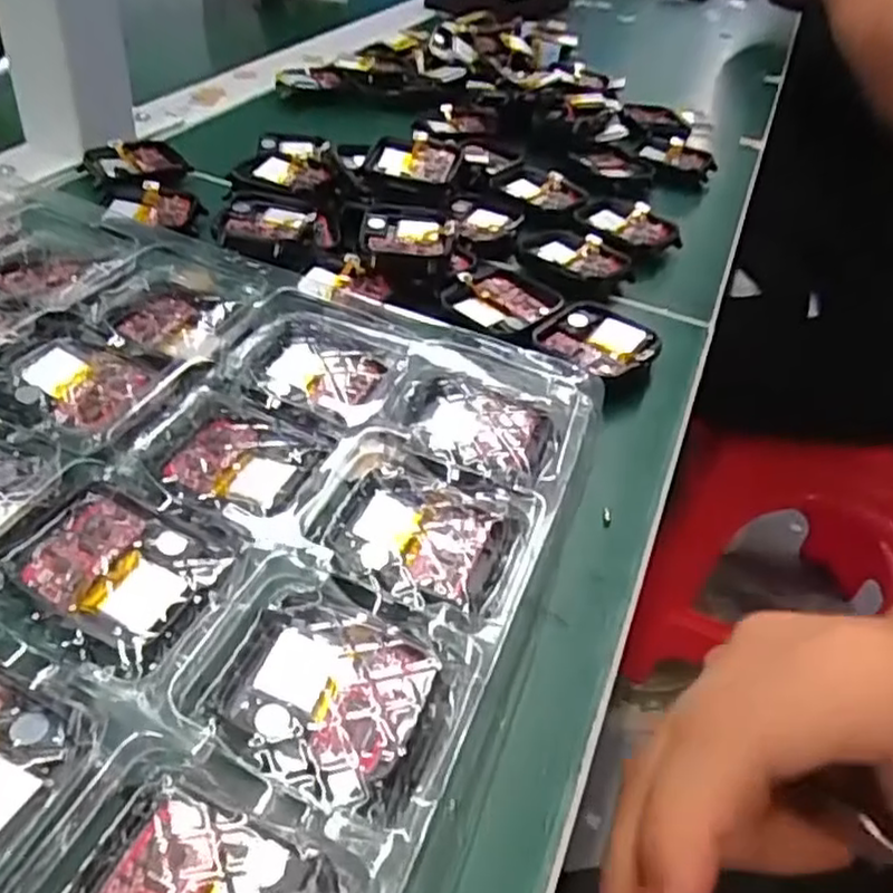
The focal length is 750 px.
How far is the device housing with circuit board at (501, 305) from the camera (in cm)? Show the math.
Opposite edges: (447, 285), (546, 318)
True span ≈ 4.0 cm
Span in the image = √((546 - 447)² + (318 - 285)²) = 104 px
Depth = focal length × true span / span in the image = 750 × 4.0 / 104 = 28.8 cm
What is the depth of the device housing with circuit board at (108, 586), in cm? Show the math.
Opposite edges: (45, 524), (196, 615)
True span ≈ 4.2 cm
Span in the image = √((196 - 45)² + (615 - 524)²) = 176 px
Depth = focal length × true span / span in the image = 750 × 4.2 / 176 = 17.9 cm
